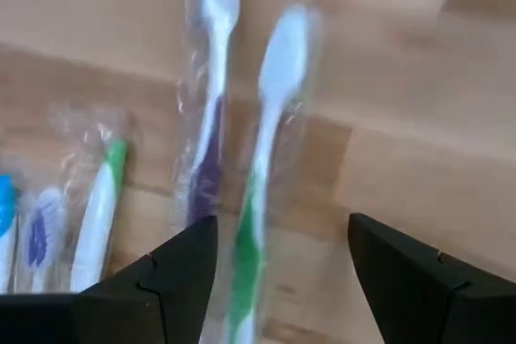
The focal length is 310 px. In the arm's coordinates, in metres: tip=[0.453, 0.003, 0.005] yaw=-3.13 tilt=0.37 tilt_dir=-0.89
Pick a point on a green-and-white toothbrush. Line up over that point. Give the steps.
Green-and-white toothbrush: at (255, 220)
Going straight down, the gripper lands at: (292, 219)
Offset right in the picture ≈ -0.014 m
Offset up in the picture ≈ -0.001 m
Picture right, in the arm's axes = (cos(yaw), sin(yaw)) = (cos(-3.13), sin(-3.13)) = (-1.000, -0.012)
Picture up, in the arm's axes = (-sin(yaw), cos(yaw)) = (0.012, -1.000)
Move = offset right × picture right + offset up × picture up = -0.014 × (-1.000, -0.012) + (-0.001) × (0.012, -1.000) = (0.014, 0.001) m
Goal = tip + move = (0.453, 0.003) + (0.014, 0.001) = (0.467, 0.004) m
Distance to move = √(0.014² + 0.001²) = 0.014 m
Lined up before moving (within 0.02 m)? 0.014 < 0.02, so yes
